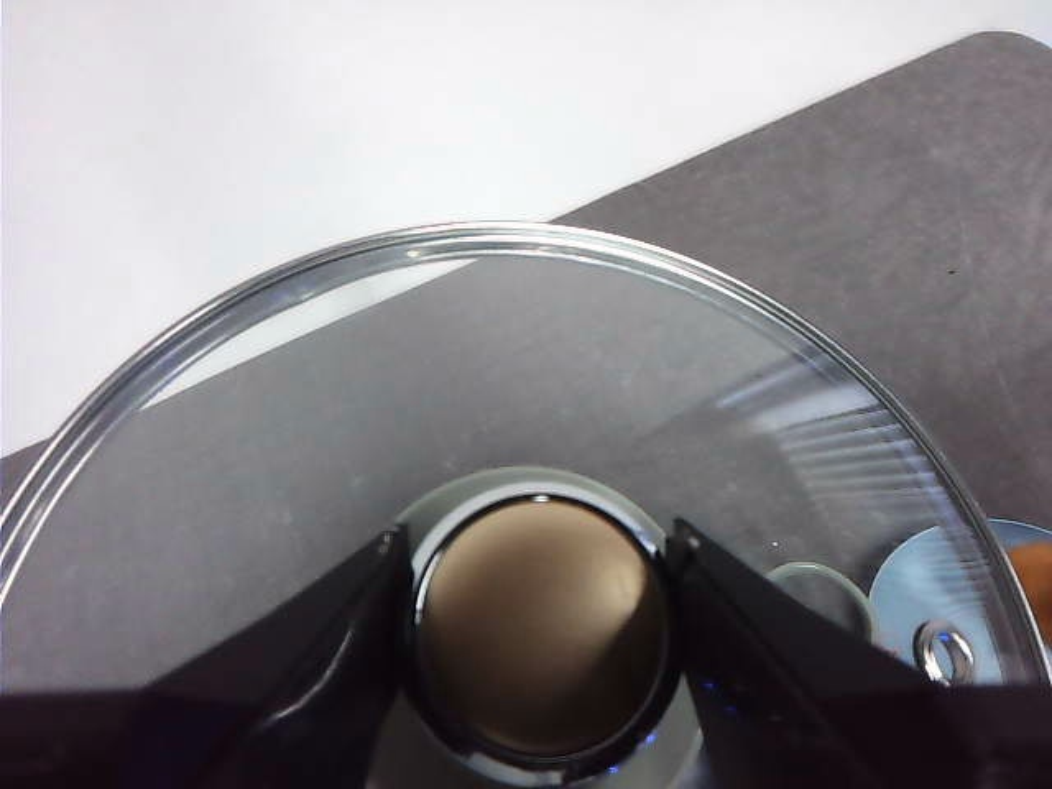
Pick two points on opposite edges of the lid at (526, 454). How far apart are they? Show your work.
Actual size ≈ 20.0 cm
Edge pixels: (39, 459), (932, 451)
Apparent size = √((932 − 39)² + (459 − 451)²) = 893 px
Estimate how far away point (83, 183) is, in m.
0.589
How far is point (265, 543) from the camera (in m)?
0.612
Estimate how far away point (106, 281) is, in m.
0.630
